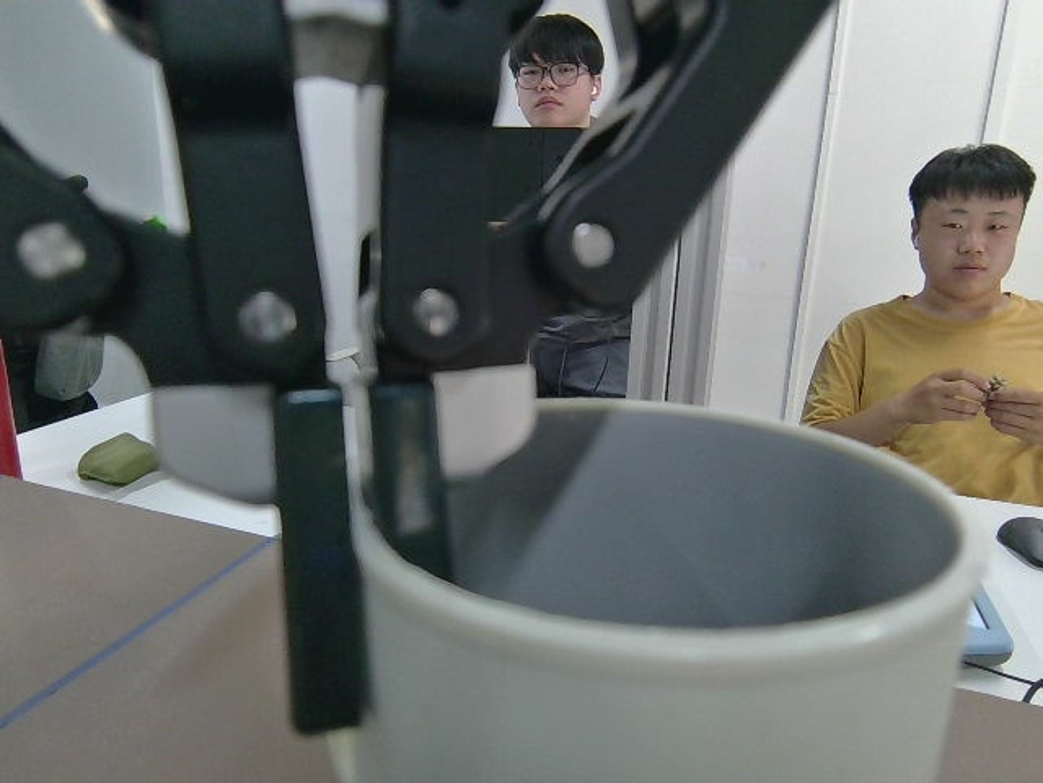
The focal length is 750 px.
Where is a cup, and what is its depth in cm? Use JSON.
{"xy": [696, 594], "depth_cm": 13.9}
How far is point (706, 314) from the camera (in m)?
0.556
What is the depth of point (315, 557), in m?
0.083
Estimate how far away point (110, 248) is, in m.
0.073
